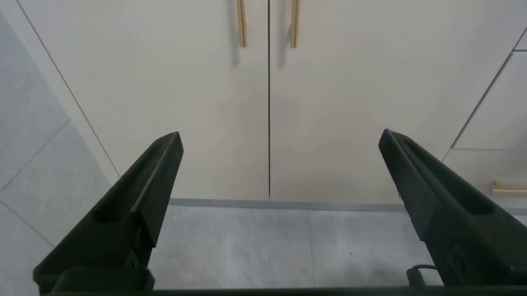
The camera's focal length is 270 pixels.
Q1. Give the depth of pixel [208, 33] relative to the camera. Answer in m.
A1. 0.432 m

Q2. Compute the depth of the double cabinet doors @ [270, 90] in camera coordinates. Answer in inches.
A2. 19.7 in

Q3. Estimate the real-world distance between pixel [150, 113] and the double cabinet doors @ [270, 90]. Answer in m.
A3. 0.251 m

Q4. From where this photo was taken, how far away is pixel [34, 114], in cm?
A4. 48.7 cm

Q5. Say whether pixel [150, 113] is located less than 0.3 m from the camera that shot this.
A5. Nope

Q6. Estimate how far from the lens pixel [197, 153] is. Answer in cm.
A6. 62.1 cm

